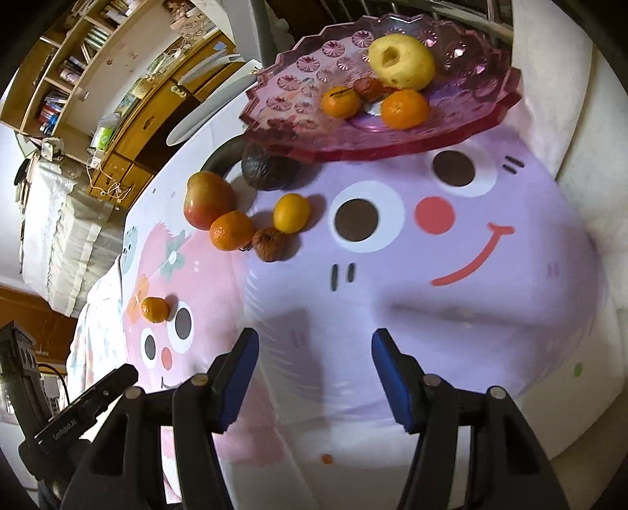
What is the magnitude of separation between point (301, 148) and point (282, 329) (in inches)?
5.87

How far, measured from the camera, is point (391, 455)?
14.3 cm

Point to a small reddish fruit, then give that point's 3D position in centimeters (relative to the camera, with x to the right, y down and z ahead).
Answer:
[367, 87], at (5.5, -19.0, 19.3)

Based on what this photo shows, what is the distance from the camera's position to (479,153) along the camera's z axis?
159 mm

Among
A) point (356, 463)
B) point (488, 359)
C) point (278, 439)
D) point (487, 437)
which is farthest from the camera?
point (278, 439)

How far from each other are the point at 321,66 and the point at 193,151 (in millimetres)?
273

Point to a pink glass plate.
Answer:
(490, 101)

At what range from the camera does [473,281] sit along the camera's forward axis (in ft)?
0.48

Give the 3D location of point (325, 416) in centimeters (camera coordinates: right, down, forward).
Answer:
(0.9, 12.2, 17.3)

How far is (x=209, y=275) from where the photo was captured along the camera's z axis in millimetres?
263

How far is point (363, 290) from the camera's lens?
18.4cm

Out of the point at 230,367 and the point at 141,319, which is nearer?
the point at 230,367

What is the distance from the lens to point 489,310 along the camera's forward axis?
5.45 inches

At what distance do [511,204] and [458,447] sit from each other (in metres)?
0.20

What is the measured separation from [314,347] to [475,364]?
0.13 meters

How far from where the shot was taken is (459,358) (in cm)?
14.1

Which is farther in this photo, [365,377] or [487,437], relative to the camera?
[365,377]

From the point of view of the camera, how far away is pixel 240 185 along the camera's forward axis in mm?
274

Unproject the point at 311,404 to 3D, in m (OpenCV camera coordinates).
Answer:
(-0.003, 0.114, 0.181)

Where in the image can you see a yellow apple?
(401,61)
